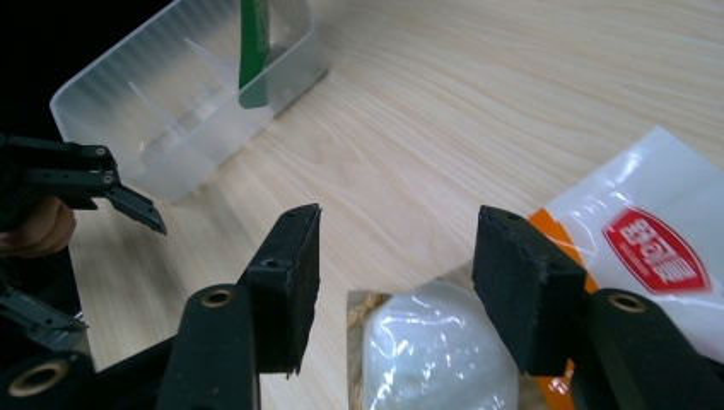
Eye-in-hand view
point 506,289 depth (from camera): 3.2 inches
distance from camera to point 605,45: 11.1 inches
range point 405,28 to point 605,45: 7.2 inches
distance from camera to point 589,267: 6.4 inches
